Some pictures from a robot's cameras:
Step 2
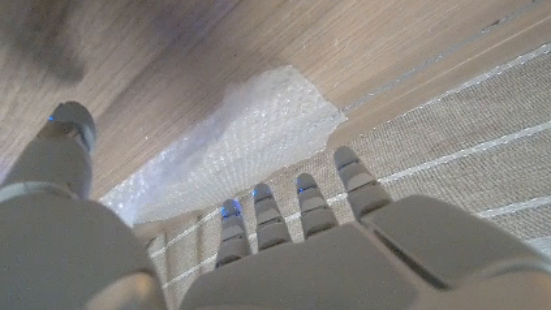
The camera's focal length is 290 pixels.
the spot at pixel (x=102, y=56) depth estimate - 5 inches
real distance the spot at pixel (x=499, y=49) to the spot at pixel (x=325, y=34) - 15 inches
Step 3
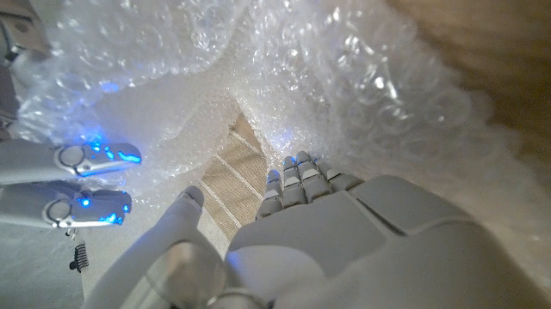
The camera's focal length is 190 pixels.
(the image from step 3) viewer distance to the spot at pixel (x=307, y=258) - 2 inches
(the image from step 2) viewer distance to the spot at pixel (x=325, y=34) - 8 inches
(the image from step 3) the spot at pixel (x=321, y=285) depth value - 2 inches
